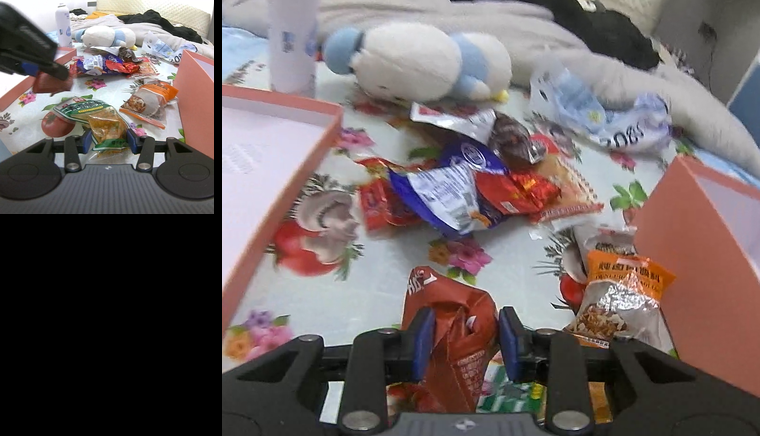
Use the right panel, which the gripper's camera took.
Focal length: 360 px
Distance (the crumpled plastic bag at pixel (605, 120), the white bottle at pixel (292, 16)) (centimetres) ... 49.2
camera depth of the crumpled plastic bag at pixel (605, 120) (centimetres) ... 56.7
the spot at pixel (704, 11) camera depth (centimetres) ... 161.1
